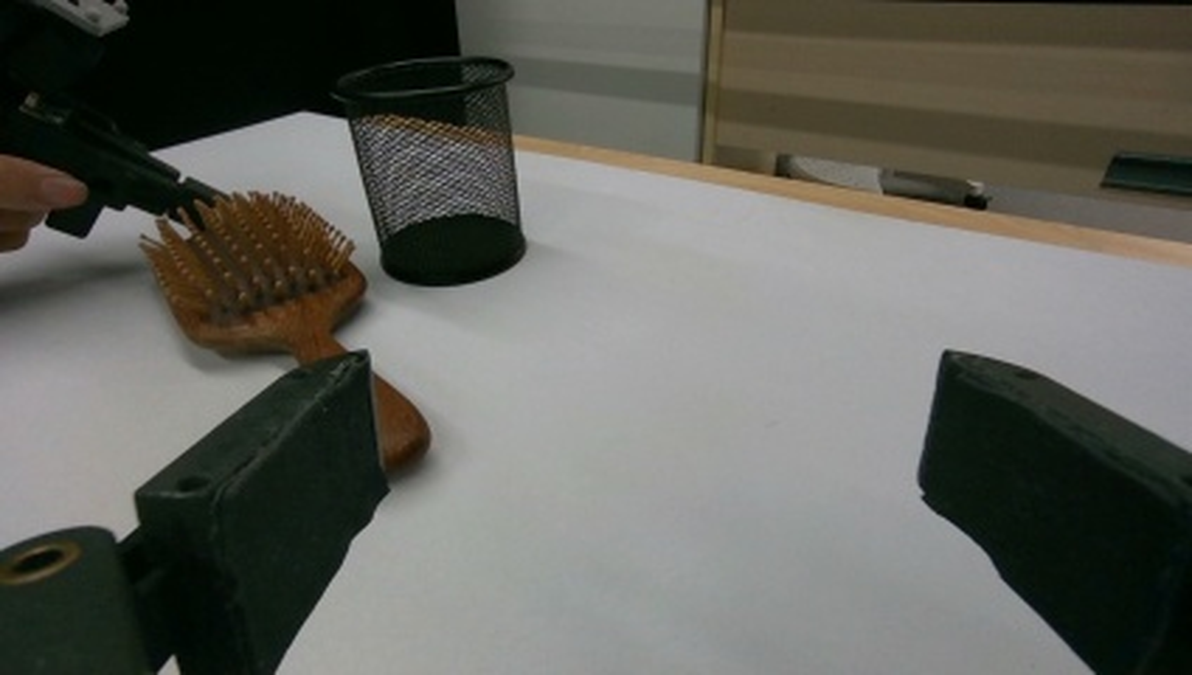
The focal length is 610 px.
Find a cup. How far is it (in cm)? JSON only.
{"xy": [428, 105], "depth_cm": 27.4}
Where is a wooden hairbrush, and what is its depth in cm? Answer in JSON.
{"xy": [262, 285], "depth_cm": 28.5}
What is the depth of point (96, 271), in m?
0.350
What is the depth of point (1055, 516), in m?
0.074
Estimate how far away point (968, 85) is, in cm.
117.4
